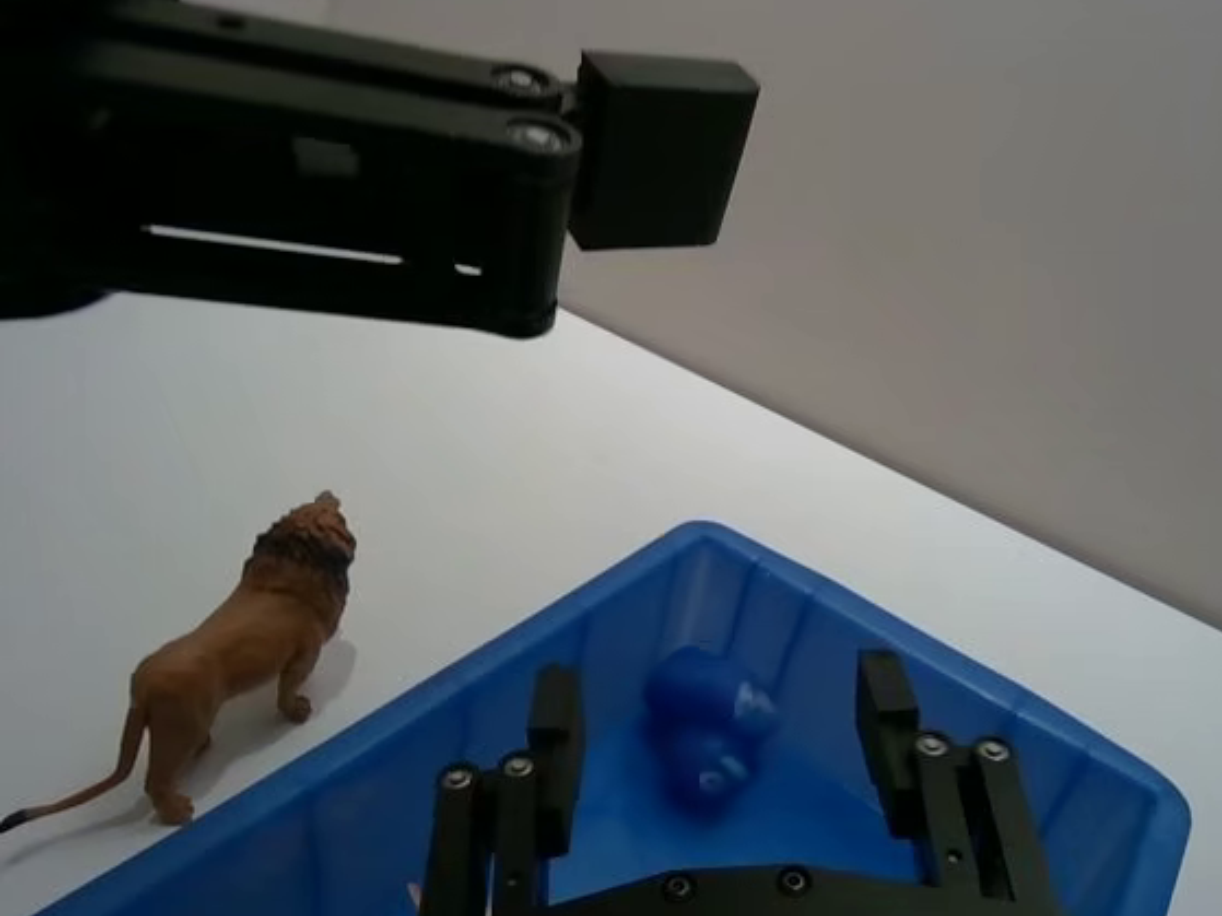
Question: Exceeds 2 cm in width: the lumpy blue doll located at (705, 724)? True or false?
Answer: true

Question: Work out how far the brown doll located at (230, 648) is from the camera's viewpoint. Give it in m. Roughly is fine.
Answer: around 0.26 m

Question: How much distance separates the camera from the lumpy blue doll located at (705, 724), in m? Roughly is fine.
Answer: around 0.29 m

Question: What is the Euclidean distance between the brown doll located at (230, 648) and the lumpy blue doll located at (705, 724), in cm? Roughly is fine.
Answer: around 15 cm

